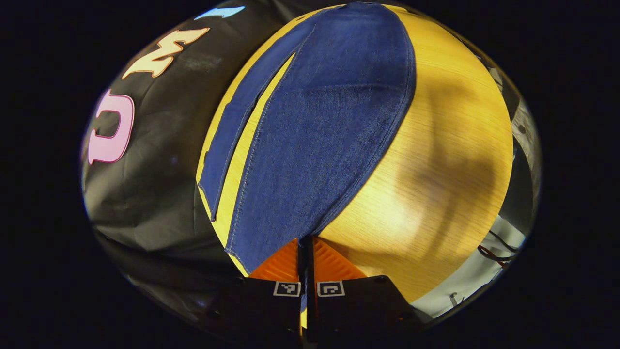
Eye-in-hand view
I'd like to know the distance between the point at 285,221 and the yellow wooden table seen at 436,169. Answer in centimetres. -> 14.9 cm
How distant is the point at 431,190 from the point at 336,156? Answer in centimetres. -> 8.2 cm
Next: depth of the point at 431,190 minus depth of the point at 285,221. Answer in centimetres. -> -7.9 cm
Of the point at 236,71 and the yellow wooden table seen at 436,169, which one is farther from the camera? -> The point at 236,71
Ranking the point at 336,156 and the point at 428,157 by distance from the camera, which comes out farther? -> The point at 336,156
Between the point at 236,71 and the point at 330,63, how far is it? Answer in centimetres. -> 60.1 cm
